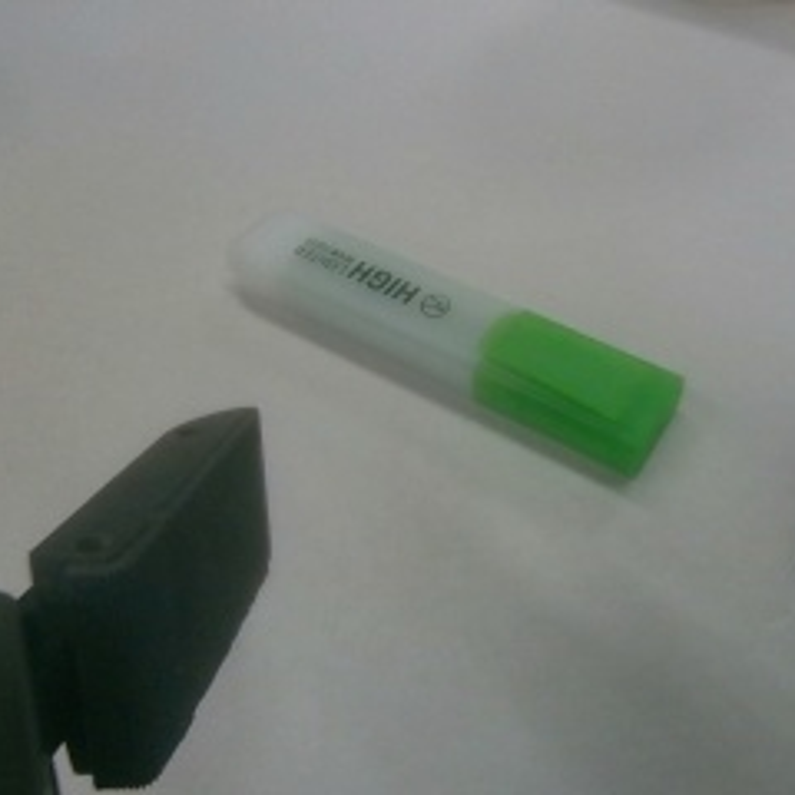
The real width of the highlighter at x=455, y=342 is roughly 23 millimetres.
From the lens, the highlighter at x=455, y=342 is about 167 millimetres away.
